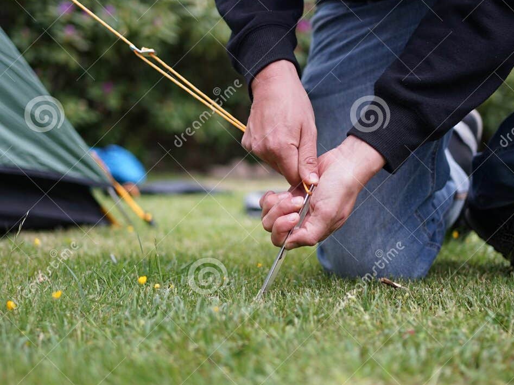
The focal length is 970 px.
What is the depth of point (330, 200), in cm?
80.1
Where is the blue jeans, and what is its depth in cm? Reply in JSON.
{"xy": [388, 198], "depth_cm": 100.0}
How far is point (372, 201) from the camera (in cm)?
100.3
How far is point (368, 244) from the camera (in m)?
0.98
